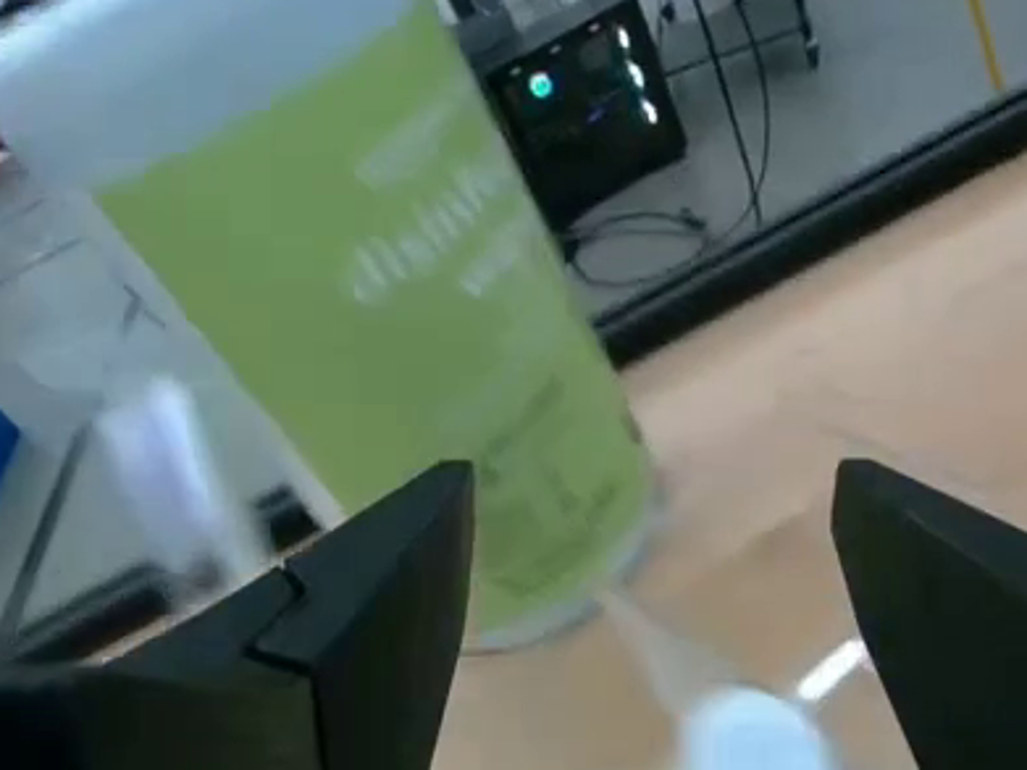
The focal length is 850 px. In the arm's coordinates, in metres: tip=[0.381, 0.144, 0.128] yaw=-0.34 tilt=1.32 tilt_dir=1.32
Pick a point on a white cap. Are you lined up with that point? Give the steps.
White cap: at (760, 760)
Where the gripper would land if it went straight down: below the picture
Error right in the picture ≈ -0.009 m
Error up in the picture ≈ 0.031 m
Picture right, in the arm's axes = (cos(yaw), sin(yaw)) = (cos(-0.34), sin(-0.34)) = (0.943, -0.333)
Picture up, in the arm's axes = (-sin(yaw), cos(yaw)) = (0.333, 0.943)
Move = error right * picture right + error up * picture up = -0.009 * (0.943, -0.333) + 0.031 * (0.333, 0.943) = (0.002, 0.032) m
New position = tip + move = (0.381, 0.144) + (0.002, 0.032) = (0.383, 0.176) m
Distance to move = sqrt(0.002^2 + 0.032^2) = 0.032 m
Lined up (within 0.02 m)? 0.032 >= 0.02, so no
